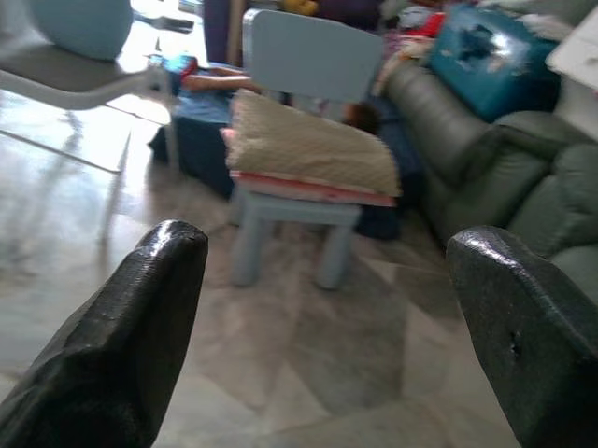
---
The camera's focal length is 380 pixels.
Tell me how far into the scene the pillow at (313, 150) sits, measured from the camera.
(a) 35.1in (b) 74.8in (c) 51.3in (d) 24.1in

(a) 35.1in

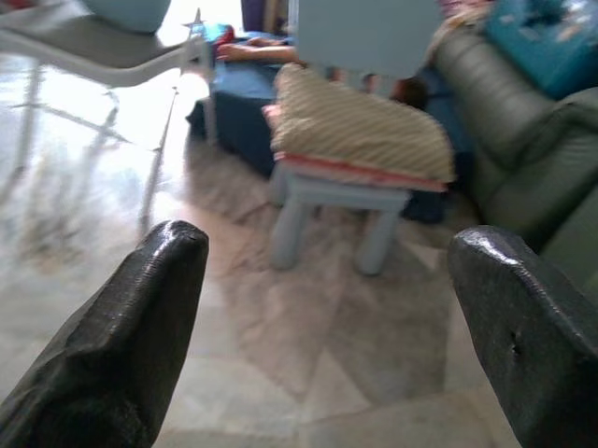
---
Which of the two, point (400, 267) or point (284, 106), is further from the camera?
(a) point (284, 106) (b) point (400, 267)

(b) point (400, 267)

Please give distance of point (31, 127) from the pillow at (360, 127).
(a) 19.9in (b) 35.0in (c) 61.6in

(b) 35.0in

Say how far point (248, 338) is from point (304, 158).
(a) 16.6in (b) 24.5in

(a) 16.6in

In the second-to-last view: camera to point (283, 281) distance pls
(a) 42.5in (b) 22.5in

(a) 42.5in

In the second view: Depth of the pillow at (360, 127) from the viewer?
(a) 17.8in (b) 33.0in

(b) 33.0in

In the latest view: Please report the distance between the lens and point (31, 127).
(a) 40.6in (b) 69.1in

(a) 40.6in

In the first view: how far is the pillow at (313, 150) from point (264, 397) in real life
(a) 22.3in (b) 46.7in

(a) 22.3in

